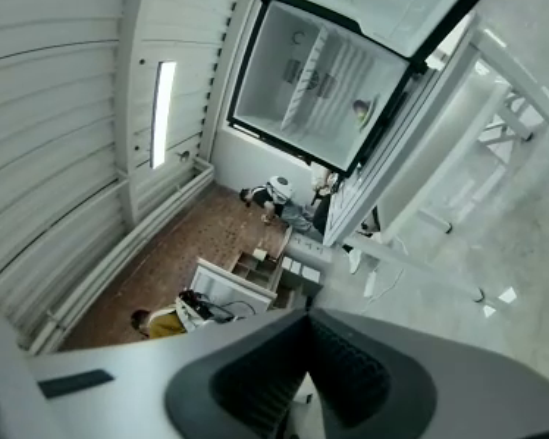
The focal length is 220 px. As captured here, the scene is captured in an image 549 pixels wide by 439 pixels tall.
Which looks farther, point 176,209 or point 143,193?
point 176,209

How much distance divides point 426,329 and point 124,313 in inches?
118.18

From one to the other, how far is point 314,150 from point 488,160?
1119 mm

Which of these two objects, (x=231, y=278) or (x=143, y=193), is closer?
(x=231, y=278)

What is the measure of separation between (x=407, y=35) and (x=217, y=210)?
3782mm

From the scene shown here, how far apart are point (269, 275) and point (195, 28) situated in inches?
131.57

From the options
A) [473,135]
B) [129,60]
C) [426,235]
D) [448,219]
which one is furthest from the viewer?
[129,60]

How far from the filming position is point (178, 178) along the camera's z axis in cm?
362.4

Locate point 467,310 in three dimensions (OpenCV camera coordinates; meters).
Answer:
(0.853, 0.437, 0.738)

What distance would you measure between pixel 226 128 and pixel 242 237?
1.85 meters

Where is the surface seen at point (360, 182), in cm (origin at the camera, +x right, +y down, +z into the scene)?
(26.1, -11.2, 63.4)

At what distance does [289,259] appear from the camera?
123.71 inches

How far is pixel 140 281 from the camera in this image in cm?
269.3

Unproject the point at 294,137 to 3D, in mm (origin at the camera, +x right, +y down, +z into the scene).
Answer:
(61, -272, 698)

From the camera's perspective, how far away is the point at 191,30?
2.04m

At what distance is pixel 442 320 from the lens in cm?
85.7

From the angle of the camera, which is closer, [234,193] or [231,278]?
[231,278]

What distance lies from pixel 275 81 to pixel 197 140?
3360 mm

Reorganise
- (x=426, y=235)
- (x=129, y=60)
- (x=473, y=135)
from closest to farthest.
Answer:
(x=473, y=135) → (x=426, y=235) → (x=129, y=60)

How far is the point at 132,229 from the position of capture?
2852mm

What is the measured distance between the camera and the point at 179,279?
2.87m

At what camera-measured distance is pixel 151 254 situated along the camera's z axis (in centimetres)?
299.1

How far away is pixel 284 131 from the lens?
70.6 centimetres
